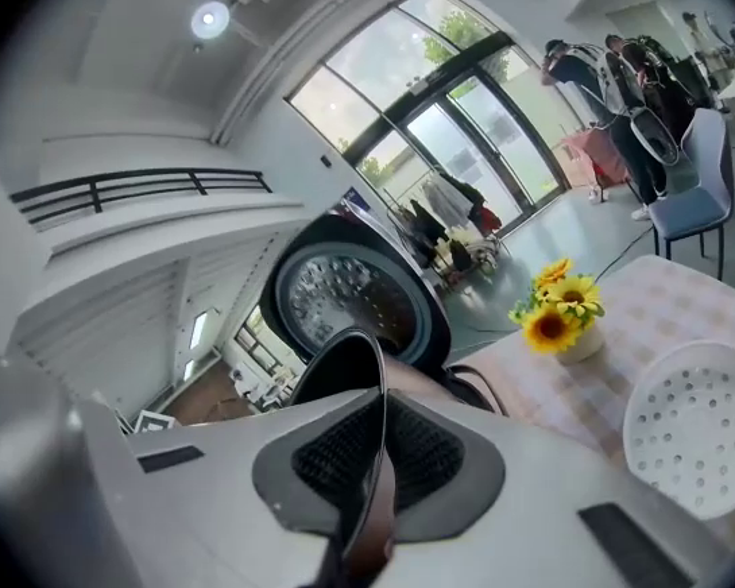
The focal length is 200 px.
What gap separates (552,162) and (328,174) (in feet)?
11.457

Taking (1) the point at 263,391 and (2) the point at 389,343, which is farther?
(1) the point at 263,391

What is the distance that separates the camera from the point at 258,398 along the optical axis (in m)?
3.972

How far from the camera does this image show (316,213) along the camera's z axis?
10.514 feet

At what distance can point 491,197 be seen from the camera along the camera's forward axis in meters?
2.588

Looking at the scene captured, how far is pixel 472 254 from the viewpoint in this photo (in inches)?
98.50

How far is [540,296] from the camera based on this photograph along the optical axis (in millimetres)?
278

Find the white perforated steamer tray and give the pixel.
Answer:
[701, 424]

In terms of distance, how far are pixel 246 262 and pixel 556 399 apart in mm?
4101

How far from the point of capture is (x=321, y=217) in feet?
0.682

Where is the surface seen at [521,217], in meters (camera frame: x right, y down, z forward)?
(2.362, -1.195, 2.542)

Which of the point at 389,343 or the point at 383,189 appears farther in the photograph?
the point at 383,189

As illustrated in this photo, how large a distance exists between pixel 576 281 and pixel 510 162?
3.336m

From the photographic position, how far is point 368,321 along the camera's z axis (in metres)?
0.287

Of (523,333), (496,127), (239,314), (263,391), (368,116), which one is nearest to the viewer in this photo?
(523,333)

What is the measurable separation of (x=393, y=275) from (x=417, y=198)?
2.910m

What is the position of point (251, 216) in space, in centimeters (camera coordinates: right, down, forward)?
(-141.3, -92.8, 223.2)

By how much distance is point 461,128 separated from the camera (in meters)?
2.315
